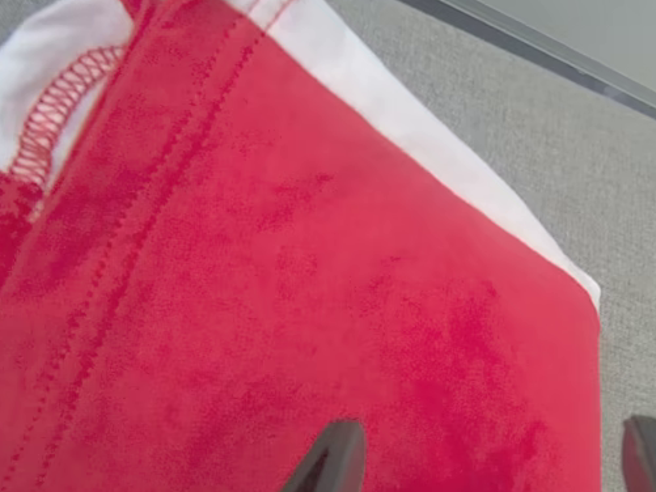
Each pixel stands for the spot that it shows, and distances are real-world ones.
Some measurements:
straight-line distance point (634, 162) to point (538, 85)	53 mm.
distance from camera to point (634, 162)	263 mm.
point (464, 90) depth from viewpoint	250 mm.
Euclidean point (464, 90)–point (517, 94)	24 mm.
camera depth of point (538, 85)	261 mm.
